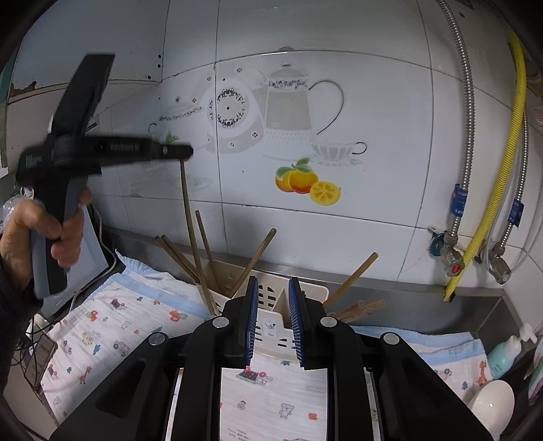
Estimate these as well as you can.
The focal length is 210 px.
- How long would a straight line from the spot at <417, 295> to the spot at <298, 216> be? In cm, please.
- Straight line: 26.3 cm.
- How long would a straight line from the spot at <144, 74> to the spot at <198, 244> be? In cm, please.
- Straight line: 36.1 cm.
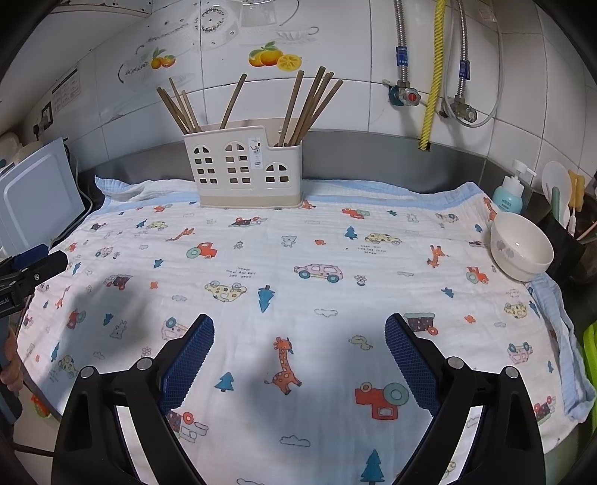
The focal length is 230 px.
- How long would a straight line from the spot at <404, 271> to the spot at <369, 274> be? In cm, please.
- Straight line: 4.7 cm.
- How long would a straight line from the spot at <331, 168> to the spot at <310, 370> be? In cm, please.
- Straight line: 37.8 cm.
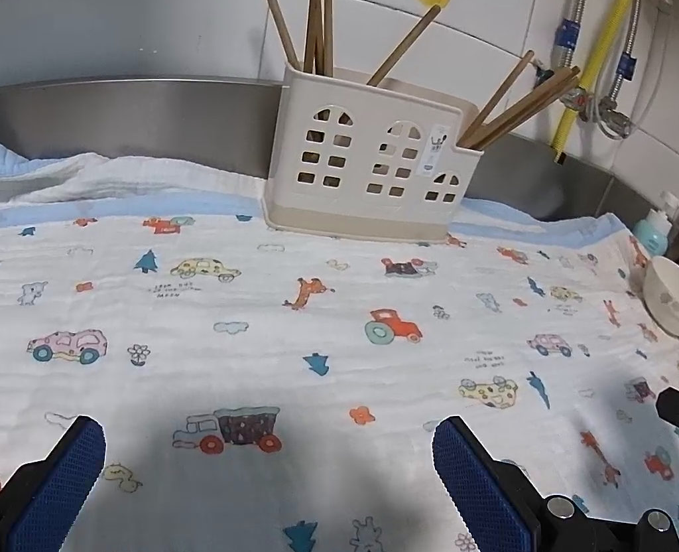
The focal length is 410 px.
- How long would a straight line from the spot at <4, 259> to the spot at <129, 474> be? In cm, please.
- Straight line: 21.1 cm.
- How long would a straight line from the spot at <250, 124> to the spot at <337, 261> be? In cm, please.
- Straight line: 16.4 cm.
